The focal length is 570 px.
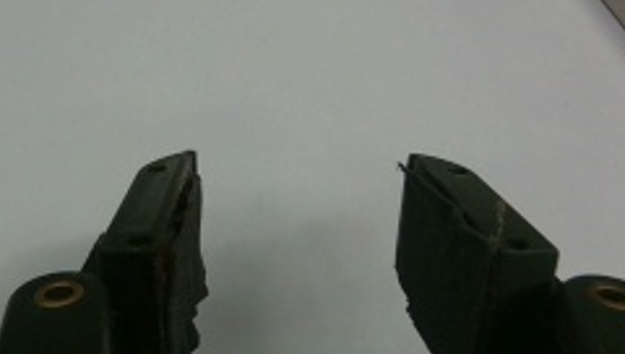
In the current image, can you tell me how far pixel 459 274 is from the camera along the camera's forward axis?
0.09 metres

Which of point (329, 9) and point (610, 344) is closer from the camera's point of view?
point (610, 344)

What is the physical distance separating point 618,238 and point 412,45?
10.7cm

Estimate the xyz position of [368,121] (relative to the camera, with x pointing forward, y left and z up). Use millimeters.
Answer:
(219, -21, 21)

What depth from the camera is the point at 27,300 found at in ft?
0.21

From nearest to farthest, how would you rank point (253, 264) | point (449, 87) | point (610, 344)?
1. point (610, 344)
2. point (253, 264)
3. point (449, 87)

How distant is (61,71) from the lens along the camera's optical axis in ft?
0.68

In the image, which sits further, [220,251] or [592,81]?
[592,81]

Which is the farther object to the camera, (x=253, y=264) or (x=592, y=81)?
(x=592, y=81)

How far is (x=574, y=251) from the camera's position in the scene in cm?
20.1

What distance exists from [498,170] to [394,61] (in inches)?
2.44

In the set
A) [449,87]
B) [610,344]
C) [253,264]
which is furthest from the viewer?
[449,87]

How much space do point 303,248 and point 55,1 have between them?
149 mm

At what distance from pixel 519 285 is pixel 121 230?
5.5 cm

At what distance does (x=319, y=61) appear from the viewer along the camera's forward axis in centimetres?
23.3

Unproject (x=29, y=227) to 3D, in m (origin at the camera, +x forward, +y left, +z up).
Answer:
(0.169, 0.089, -0.016)

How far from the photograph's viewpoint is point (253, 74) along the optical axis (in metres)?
0.22

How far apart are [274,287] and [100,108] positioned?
9.3cm

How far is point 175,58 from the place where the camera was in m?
0.22

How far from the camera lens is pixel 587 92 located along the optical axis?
248 millimetres

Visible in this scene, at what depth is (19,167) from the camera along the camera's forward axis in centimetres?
18.0

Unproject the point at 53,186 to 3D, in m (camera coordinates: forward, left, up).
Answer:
(0.179, 0.086, -0.003)

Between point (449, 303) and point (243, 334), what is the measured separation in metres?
0.09
